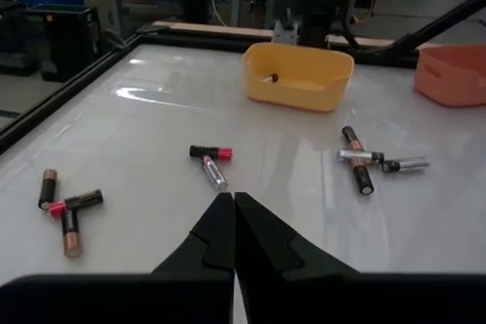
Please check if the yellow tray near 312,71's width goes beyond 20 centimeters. no
